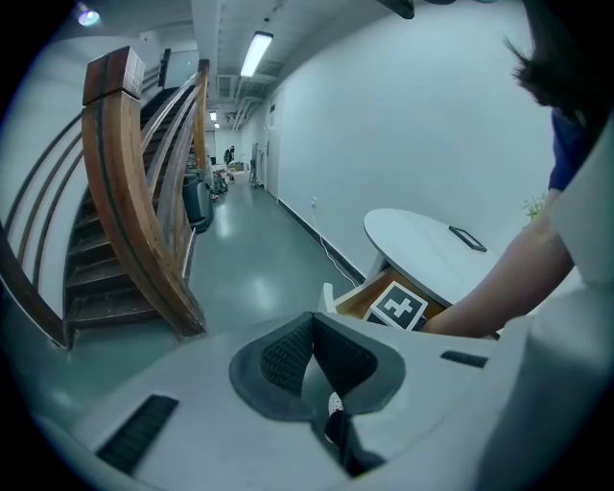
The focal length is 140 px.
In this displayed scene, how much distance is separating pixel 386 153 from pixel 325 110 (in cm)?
82.9

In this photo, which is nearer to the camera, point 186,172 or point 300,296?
point 300,296

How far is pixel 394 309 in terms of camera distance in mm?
179

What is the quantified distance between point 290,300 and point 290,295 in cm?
4.2

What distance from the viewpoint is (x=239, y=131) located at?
11.365ft

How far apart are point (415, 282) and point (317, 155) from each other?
4.868 ft

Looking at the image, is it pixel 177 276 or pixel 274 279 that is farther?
pixel 274 279

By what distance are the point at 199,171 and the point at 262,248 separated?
119.7cm

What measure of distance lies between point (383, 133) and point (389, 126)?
0.199ft

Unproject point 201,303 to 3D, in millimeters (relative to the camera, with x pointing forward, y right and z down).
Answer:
(835, -759, 422)

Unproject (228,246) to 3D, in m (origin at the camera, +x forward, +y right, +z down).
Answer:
(1.391, -0.846, 0.035)

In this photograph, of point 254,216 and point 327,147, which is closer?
point 327,147

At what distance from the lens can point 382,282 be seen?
427 millimetres

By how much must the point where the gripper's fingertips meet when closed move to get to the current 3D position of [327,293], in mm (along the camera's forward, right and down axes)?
(145, 24, 39)

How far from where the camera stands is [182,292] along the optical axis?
1.801ft

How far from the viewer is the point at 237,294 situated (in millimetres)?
958

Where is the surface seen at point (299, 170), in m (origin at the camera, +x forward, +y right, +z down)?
(1.697, -0.130, -0.921)

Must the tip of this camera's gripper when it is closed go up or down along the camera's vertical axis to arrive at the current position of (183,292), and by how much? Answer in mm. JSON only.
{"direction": "down", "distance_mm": 187}

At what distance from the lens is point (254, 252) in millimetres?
1372

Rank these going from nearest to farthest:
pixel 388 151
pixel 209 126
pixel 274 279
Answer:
pixel 388 151, pixel 274 279, pixel 209 126

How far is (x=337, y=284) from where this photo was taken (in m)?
1.163

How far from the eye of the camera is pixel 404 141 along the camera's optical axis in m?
0.627

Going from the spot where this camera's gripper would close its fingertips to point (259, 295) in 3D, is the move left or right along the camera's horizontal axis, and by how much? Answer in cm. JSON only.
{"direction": "left", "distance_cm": 37.5}

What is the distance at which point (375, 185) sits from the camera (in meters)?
0.875

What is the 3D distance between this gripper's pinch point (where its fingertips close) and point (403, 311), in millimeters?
145

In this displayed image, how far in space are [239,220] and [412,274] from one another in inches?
81.66

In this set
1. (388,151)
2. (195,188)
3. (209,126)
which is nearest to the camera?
(388,151)
